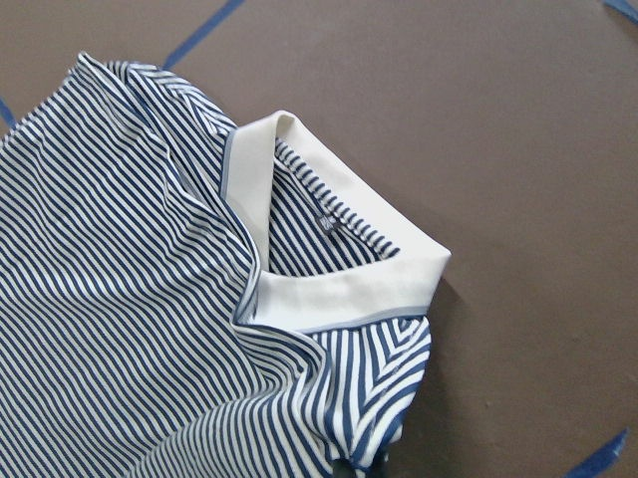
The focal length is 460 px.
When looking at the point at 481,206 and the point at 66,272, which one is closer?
the point at 481,206

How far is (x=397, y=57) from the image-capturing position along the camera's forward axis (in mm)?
327

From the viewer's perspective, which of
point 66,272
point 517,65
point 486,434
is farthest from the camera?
point 66,272

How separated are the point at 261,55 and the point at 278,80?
1.02 inches

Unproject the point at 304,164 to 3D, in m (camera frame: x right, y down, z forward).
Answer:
(-0.011, -0.049, 0.313)

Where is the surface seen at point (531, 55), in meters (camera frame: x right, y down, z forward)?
(0.141, -0.122, 0.307)

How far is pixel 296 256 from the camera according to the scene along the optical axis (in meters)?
0.309

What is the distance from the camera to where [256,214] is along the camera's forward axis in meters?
0.315

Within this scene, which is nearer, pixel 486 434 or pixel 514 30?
pixel 486 434

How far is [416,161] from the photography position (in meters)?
0.312

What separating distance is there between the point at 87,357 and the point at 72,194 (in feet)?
0.400

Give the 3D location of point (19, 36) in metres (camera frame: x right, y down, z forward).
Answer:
(-0.266, -0.178, 0.405)

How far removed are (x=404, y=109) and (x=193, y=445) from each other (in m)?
0.265

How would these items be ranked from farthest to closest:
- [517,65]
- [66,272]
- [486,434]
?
[66,272] > [517,65] > [486,434]

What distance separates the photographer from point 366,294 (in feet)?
0.924

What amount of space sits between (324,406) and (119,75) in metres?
0.294

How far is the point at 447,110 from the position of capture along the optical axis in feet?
1.029

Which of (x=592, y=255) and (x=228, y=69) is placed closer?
(x=592, y=255)

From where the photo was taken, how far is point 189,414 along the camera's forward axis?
311 millimetres

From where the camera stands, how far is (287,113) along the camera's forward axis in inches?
12.63

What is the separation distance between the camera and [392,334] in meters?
0.265

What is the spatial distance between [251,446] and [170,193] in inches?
7.02

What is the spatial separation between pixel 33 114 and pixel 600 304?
43.3cm
